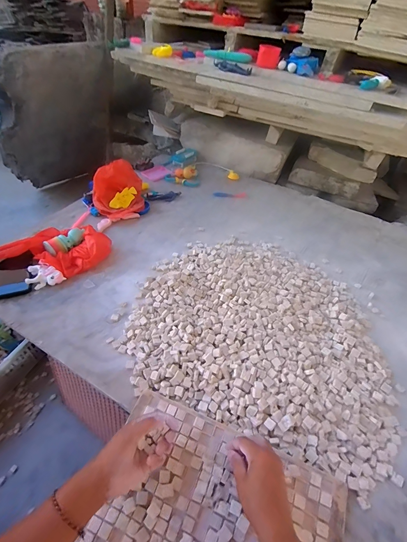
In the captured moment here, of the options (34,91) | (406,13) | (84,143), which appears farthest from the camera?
(84,143)

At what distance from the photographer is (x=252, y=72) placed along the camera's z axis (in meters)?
0.830

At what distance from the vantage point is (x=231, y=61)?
0.858 m

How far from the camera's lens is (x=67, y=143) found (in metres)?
1.565

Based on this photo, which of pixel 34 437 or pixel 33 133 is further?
pixel 33 133

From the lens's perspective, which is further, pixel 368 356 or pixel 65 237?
pixel 65 237

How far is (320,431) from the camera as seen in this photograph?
0.465m

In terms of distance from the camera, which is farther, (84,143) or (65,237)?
(84,143)

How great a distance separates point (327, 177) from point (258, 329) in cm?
85.6

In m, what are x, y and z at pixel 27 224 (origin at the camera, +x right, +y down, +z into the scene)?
(-1.049, -0.280, 1.648)

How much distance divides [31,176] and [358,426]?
1.860 metres

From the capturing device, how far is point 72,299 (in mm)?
674

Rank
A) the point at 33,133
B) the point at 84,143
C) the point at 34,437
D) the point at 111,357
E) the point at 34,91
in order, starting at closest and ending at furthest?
the point at 111,357
the point at 34,437
the point at 34,91
the point at 33,133
the point at 84,143

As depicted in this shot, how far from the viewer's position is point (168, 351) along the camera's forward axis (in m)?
0.561

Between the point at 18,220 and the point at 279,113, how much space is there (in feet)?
4.985

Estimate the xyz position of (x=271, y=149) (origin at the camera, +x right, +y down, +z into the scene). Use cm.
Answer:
(27.4, -49.6, 115.0)

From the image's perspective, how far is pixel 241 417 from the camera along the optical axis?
0.486 m

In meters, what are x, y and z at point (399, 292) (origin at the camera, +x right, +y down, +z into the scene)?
(0.522, 0.057, 0.765)

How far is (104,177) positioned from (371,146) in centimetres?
91.2

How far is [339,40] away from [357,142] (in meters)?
0.310

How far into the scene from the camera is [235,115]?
3.678ft

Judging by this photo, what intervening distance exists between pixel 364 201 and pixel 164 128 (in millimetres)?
891

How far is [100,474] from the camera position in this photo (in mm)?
355
